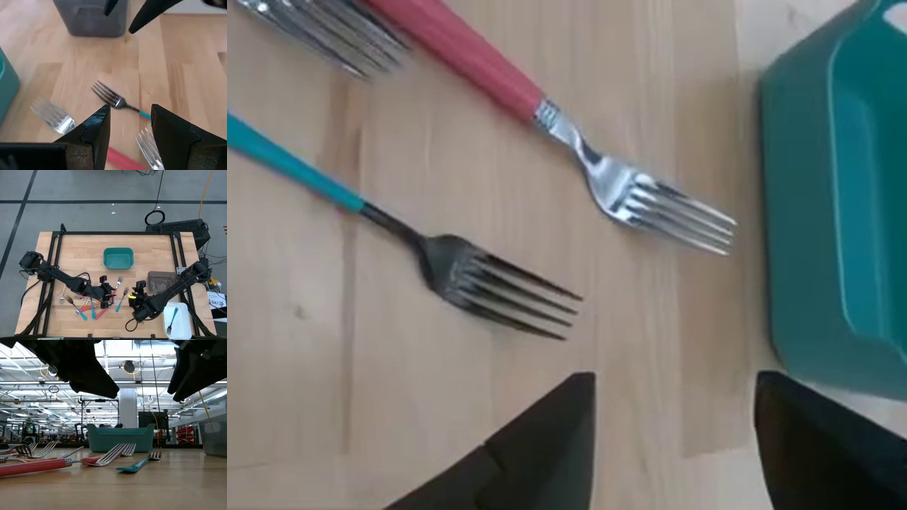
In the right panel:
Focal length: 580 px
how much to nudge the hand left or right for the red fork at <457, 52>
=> 66mm to the left
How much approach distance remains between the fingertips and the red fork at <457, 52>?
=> 119mm
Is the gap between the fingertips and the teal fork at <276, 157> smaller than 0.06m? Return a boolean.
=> false
